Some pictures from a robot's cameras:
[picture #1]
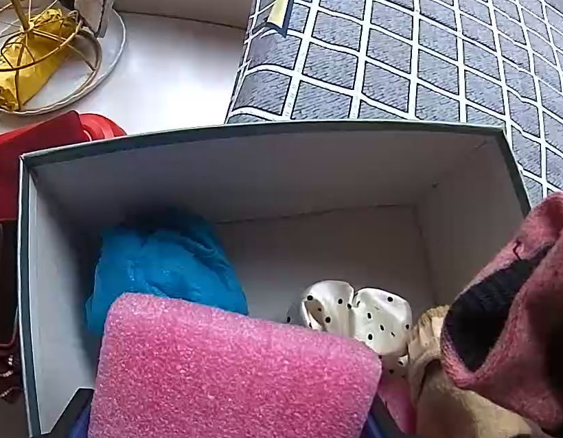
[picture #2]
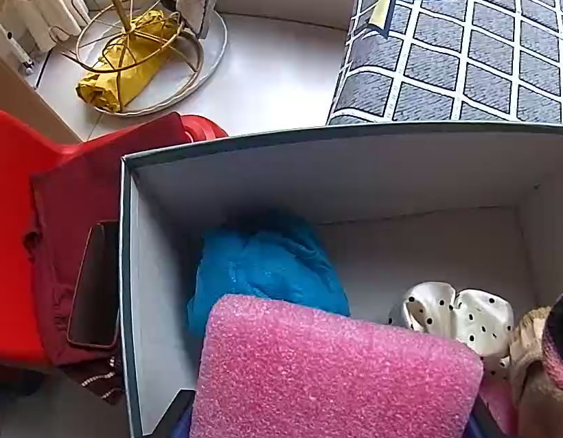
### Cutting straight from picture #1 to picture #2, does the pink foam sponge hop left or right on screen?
Right

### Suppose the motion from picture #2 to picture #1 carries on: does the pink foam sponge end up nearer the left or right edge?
Left

